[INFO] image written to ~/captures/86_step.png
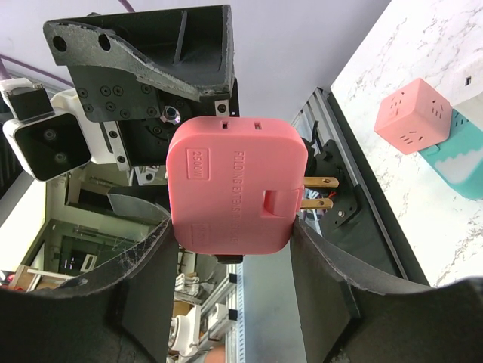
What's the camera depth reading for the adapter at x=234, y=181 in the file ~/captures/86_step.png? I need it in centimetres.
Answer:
Roughly 11.8 cm from the viewpoint.
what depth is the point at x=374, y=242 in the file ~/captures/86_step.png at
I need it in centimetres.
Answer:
Roughly 44.7 cm.
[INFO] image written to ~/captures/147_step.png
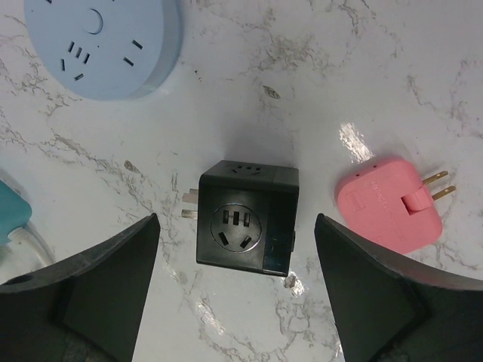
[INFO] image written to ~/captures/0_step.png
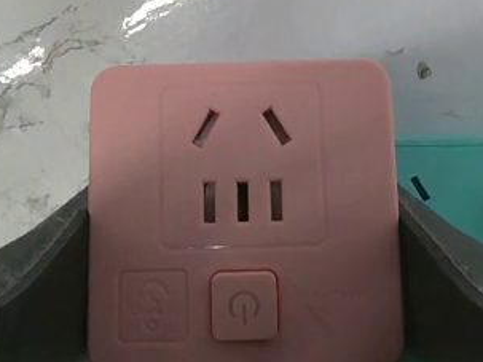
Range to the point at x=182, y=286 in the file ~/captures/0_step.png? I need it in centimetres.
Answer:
11.8 cm from the camera.
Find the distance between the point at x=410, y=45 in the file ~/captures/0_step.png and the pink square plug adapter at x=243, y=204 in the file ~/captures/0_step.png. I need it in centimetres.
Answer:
10.9 cm or so.
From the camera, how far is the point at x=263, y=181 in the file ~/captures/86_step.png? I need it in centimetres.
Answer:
Around 11.9 cm.
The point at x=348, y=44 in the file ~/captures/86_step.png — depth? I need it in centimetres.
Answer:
The camera is 70.9 cm from the point at x=348, y=44 in the file ~/captures/86_step.png.
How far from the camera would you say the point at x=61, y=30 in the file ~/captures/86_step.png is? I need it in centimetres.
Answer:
Estimated at 15.2 cm.
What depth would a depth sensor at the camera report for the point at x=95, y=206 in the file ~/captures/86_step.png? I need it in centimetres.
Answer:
It's 498.9 cm away.
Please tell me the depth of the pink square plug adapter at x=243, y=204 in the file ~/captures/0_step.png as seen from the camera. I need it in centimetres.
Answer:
Depth: 11.9 cm.
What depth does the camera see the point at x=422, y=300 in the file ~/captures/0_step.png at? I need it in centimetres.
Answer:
Roughly 10.8 cm.
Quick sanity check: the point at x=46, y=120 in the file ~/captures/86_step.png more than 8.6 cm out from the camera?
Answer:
Yes
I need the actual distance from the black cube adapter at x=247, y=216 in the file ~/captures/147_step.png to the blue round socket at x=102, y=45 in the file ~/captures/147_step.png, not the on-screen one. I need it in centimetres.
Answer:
Estimated: 14.8 cm.
